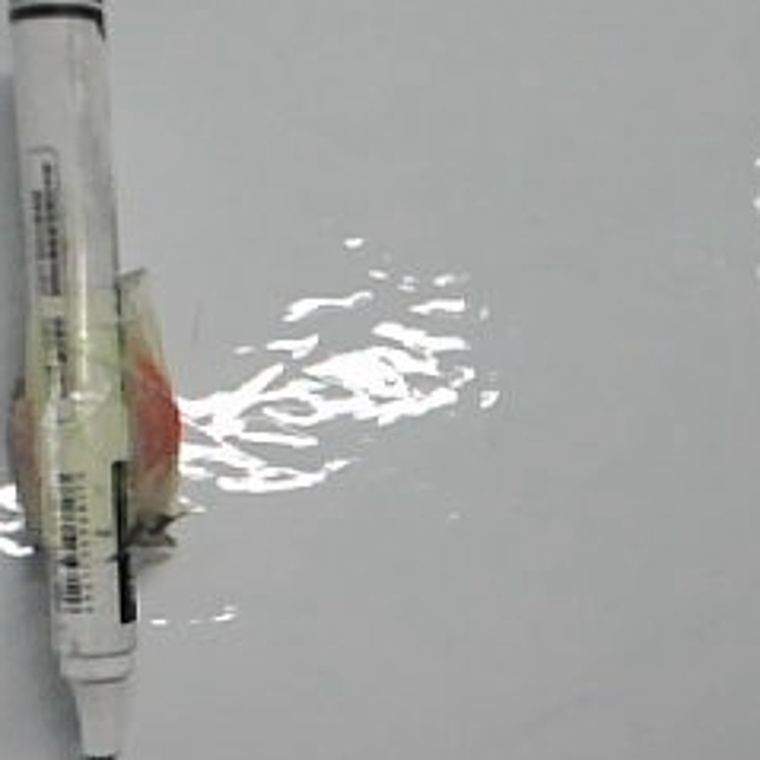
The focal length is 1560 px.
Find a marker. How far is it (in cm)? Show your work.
Pixel: (81, 516)
Endpoints: (25, 380), (124, 376)
Size in the image = sqrt((124 - 25)**2 + (380 - 376)**2) = 99 px
Physical size ~ 1.6 cm
Depth = focal length * physical size / size in the image = 1560 * 1.6 / 99 = 25.2 cm
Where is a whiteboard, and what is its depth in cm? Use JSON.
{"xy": [580, 538], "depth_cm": 30.6}
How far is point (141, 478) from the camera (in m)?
0.265
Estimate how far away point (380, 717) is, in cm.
30.0
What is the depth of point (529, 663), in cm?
30.6
